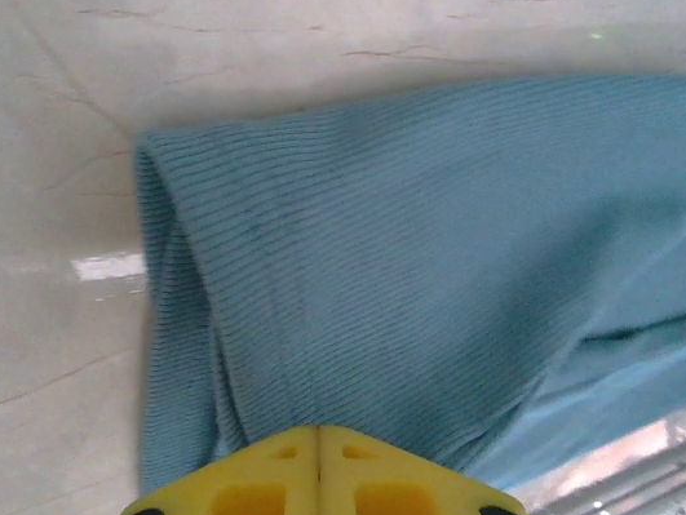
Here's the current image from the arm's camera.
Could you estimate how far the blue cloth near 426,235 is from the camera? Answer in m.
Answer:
0.130 meters
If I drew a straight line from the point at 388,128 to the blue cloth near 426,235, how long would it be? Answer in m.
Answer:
0.030 meters
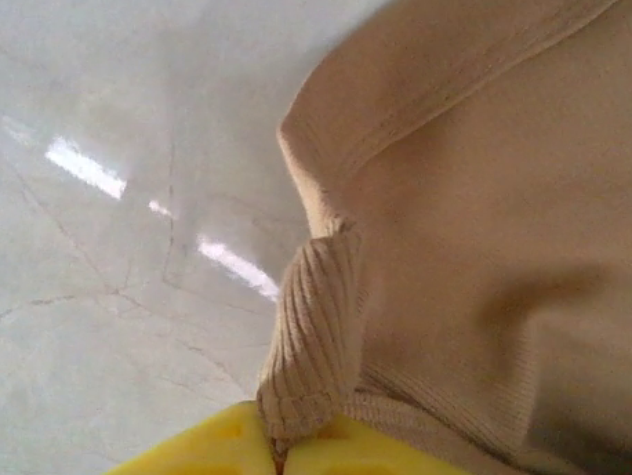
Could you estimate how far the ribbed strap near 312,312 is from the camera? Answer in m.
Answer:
0.085 meters
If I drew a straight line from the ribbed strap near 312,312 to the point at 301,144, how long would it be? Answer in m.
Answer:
0.048 meters
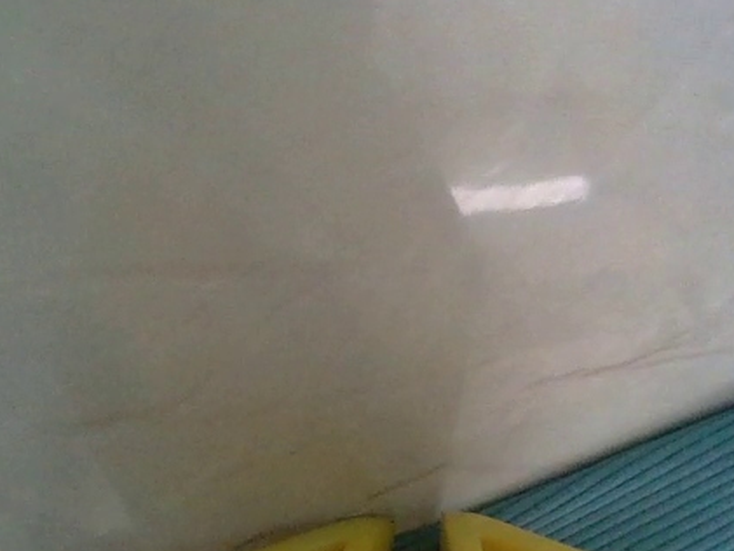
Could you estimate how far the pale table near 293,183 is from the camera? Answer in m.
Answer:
0.055 meters
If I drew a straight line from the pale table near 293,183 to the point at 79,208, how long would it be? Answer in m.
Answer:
0.016 meters
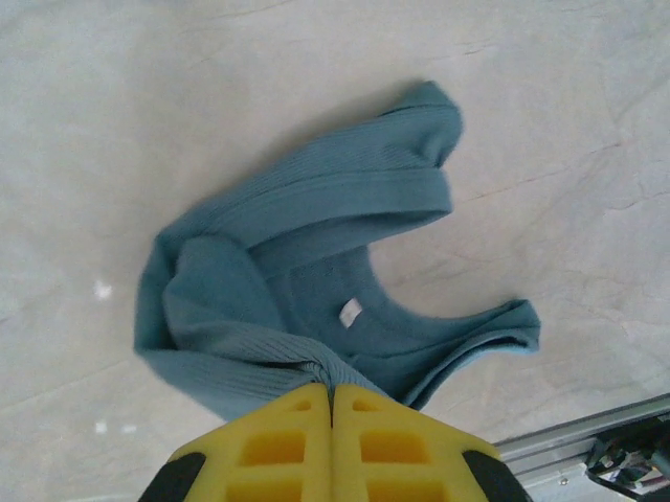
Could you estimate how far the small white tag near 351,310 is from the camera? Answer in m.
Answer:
0.250 meters
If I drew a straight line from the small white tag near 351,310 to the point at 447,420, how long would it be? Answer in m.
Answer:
0.166 meters
